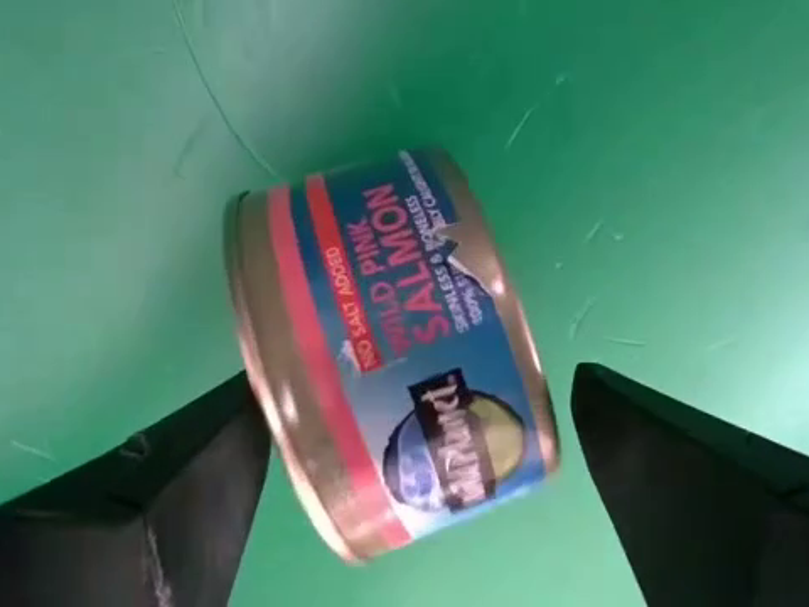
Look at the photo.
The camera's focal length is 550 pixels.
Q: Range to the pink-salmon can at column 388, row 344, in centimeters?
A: 8.7 centimeters.
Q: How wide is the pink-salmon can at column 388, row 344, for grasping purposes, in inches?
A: The pink-salmon can at column 388, row 344: about 1.8 inches.
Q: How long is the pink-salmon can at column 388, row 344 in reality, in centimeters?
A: Maybe 6.6 centimeters.
